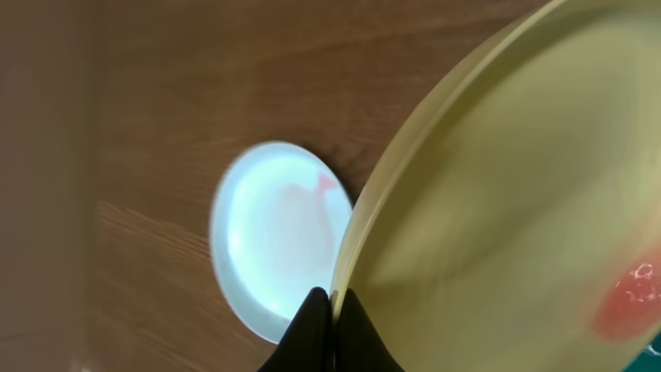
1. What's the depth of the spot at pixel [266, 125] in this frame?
350 mm
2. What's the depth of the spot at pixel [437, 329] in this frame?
110 mm
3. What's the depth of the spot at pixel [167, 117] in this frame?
463 mm
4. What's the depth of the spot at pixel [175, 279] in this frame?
448 mm
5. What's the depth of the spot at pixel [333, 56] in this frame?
302 mm
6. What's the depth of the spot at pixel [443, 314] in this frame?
110 mm
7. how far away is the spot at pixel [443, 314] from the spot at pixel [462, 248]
24 mm
